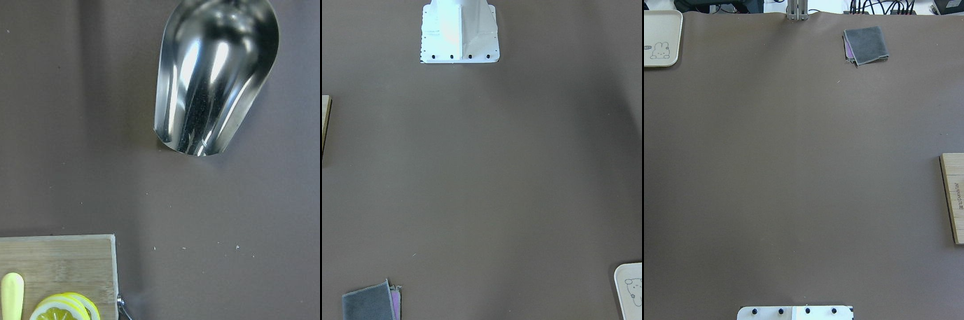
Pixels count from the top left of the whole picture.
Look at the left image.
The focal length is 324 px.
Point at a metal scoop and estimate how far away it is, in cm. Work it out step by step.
Pixel: (217, 77)
Edges: (158, 71), (265, 81)
Size in the image = √((265 − 158)² + (81 − 71)²) = 107 px
Physical size ≈ 9.2 cm
Distance from the camera = focal length × physical size ÷ size in the image = 324 × 9.2 ÷ 107 = 27.9 cm
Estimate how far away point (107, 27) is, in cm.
32.2
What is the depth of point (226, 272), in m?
0.32
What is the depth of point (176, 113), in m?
0.30
